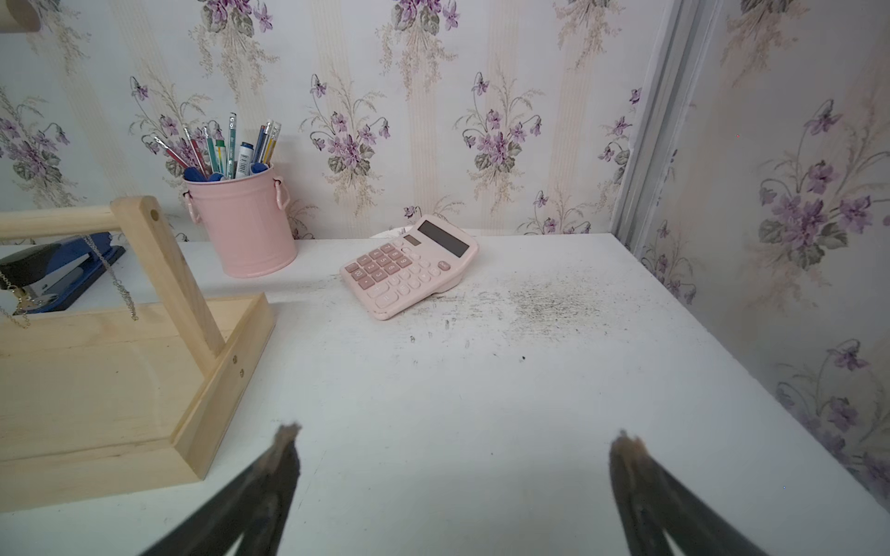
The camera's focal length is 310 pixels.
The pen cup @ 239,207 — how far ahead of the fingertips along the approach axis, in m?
0.287 m

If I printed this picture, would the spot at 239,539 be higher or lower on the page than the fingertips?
lower

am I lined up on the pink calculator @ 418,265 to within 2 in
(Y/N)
N

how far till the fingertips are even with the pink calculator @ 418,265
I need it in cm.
27.6 cm

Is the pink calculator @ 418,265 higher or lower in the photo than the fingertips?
higher

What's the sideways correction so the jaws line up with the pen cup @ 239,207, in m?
0.241 m to the left

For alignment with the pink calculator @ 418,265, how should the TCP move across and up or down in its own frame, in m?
0.038 m to the left / 0.068 m down

